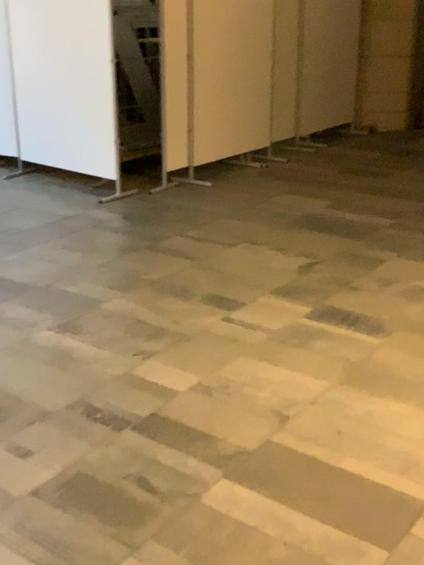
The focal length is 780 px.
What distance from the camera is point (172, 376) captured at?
325 centimetres

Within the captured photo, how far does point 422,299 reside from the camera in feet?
13.3

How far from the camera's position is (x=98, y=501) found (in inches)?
97.5

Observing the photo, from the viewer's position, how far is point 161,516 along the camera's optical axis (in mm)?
2415

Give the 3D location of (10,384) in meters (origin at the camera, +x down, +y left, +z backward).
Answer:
(0.41, 0.82, -3.18)

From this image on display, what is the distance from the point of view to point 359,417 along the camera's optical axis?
2.97 metres

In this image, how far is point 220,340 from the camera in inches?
142

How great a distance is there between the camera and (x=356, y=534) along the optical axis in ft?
7.69

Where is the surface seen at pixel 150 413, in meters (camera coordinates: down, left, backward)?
(0.50, 0.23, -2.98)

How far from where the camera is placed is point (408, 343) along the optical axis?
357 centimetres

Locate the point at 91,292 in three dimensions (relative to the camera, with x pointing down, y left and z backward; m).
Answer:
(0.05, 0.64, -4.12)

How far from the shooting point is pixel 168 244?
4.87 metres

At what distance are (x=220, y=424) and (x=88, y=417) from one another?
0.50 m
